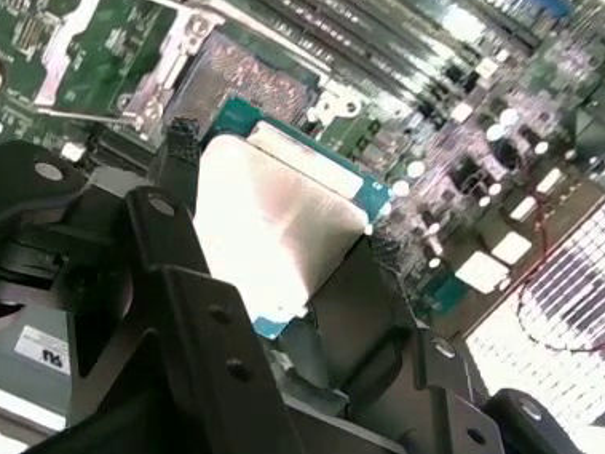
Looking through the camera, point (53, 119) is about 305 millimetres away.
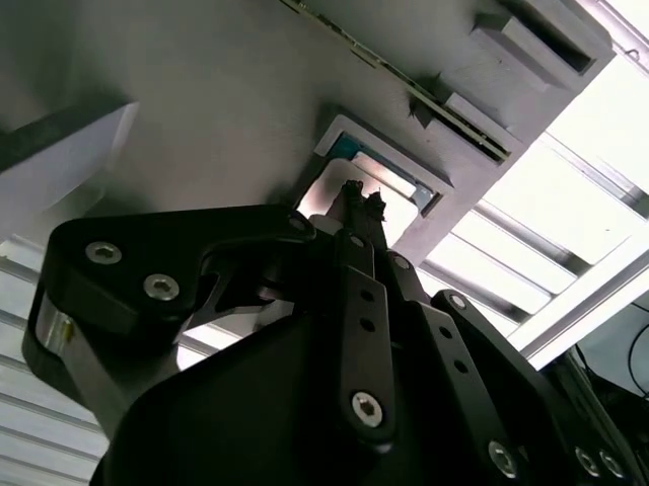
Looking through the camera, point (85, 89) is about 156 millimetres away.
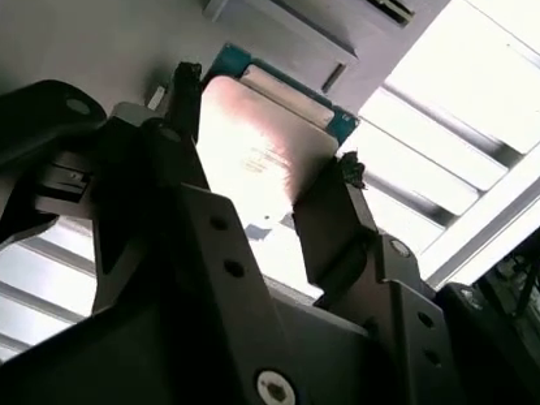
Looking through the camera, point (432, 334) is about 95 millimetres away.
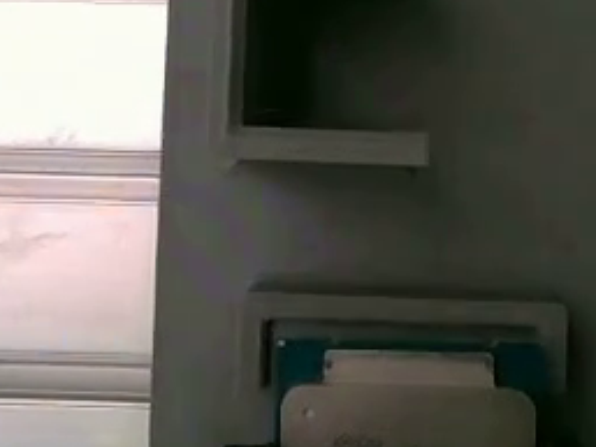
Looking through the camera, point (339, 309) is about 167 millimetres away.
